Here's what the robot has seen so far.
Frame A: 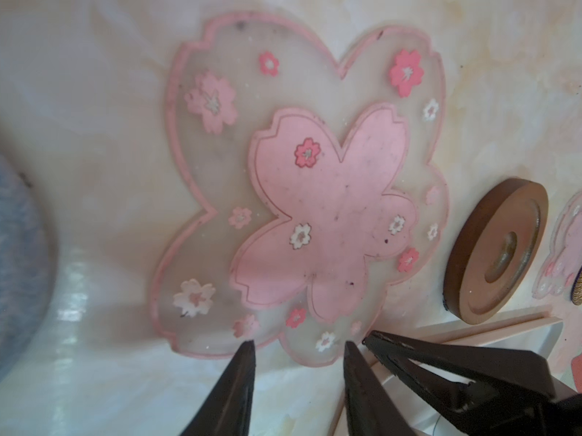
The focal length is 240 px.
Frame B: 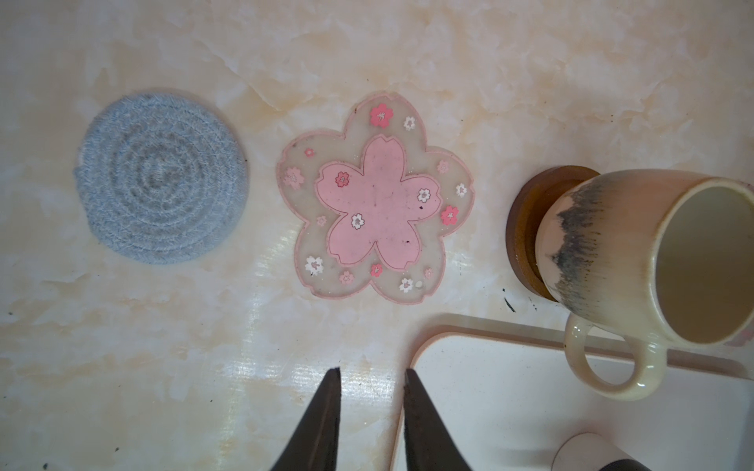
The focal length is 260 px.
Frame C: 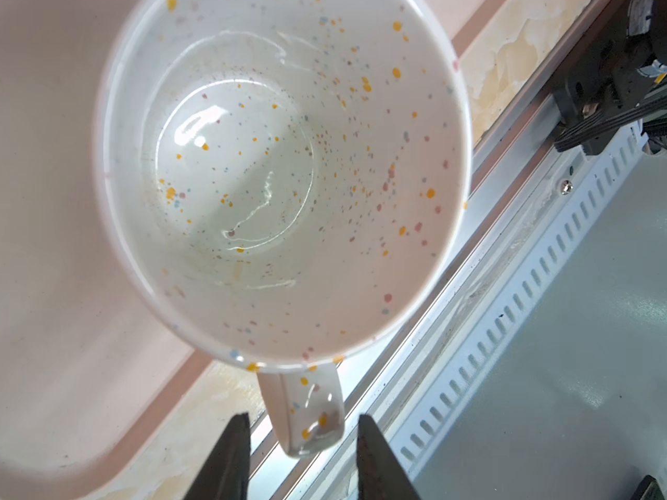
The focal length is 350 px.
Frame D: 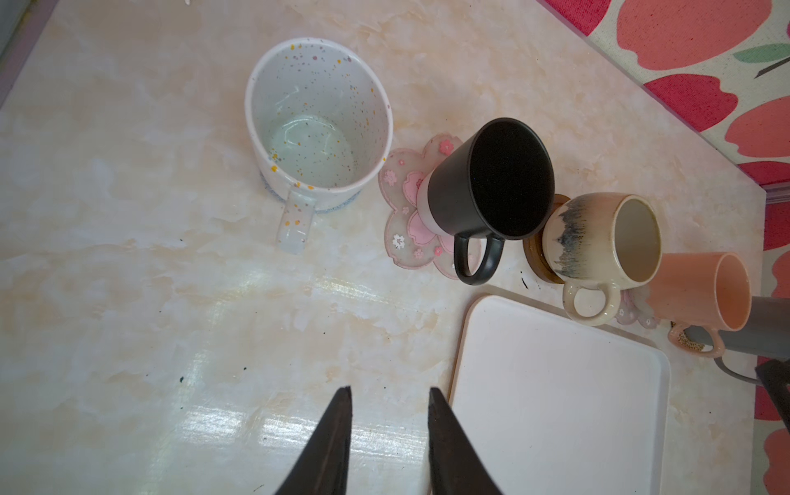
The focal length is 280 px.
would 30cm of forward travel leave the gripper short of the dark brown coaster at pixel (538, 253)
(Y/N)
N
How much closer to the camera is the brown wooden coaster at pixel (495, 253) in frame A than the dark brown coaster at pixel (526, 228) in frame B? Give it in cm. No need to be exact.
4cm
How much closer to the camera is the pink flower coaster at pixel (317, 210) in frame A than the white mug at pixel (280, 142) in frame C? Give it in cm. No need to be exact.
4cm
